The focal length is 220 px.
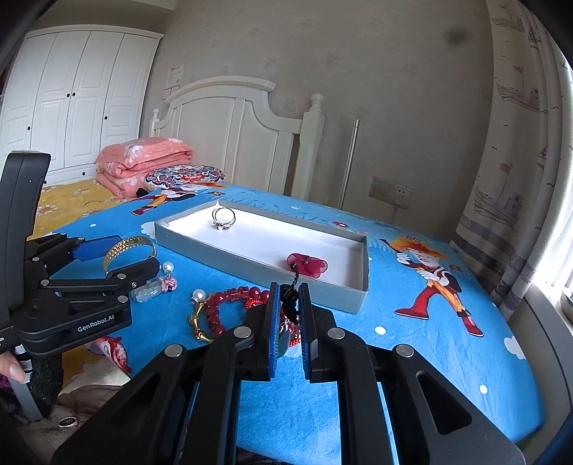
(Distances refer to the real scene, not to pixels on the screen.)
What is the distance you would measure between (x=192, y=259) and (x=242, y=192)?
13.88 inches

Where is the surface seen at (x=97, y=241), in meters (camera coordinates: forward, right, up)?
(0.154, -0.183, -0.005)

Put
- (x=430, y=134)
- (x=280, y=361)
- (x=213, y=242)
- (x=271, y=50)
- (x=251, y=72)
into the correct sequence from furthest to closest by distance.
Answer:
(x=251, y=72) > (x=271, y=50) > (x=430, y=134) > (x=213, y=242) > (x=280, y=361)

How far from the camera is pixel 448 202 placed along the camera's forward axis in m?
0.707

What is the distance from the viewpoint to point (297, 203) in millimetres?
595

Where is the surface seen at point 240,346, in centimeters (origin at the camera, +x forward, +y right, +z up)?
(6.6, -1.6, -3.6)

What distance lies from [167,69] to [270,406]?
90.23 inches

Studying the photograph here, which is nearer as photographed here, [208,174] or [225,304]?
[225,304]

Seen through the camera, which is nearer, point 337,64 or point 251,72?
point 337,64

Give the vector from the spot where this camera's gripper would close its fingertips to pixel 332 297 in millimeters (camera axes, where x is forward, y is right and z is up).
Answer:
(92, 45, -27)

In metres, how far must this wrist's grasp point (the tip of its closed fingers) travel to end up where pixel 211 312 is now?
0.090

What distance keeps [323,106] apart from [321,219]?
650 mm

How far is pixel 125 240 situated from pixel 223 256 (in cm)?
11.4

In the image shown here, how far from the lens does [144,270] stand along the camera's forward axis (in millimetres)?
151

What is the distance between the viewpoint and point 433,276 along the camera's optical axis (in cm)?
32.9

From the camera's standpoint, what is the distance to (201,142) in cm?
121.1

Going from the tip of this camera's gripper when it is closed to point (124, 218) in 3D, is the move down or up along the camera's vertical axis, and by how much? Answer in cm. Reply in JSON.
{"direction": "up", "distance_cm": 7.2}

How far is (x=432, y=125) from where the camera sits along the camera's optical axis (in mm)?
656

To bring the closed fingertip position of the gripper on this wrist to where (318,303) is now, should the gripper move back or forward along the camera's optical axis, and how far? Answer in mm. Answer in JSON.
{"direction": "forward", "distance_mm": 102}

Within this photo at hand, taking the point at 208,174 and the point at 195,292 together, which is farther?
the point at 208,174

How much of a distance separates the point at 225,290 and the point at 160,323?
0.240 ft

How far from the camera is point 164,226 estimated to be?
0.267 m

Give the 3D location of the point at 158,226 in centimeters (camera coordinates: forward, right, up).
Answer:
(27.0, -18.0, 1.3)

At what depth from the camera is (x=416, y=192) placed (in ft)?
2.526

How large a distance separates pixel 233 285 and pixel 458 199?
2.901 feet

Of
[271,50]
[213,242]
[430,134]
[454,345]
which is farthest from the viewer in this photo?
[271,50]

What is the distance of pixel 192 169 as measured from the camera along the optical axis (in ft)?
3.151
